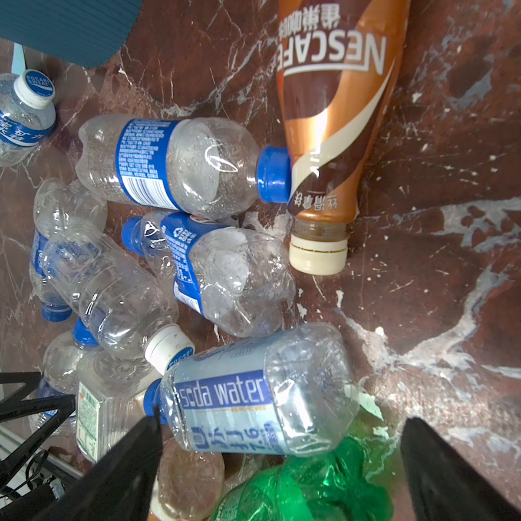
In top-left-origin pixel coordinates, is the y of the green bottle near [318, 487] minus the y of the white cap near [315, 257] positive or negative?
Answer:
positive
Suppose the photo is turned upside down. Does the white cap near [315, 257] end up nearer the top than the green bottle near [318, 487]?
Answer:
no
